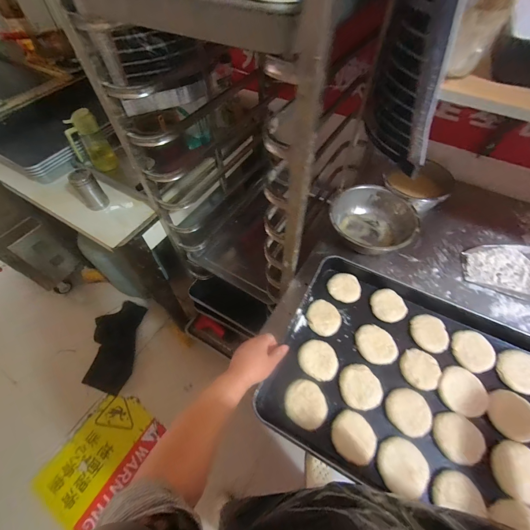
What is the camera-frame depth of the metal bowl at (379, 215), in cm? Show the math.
Opposite edges: (329, 219), (419, 219)
True size across the line of sight ≈ 24.8 cm
Size in pixels = 419 − 329 = 90 px
Focal length ≈ 260 px
Depth = focal length × true size ÷ size in pixels = 260 × 24.8 ÷ 90 = 71.6 cm
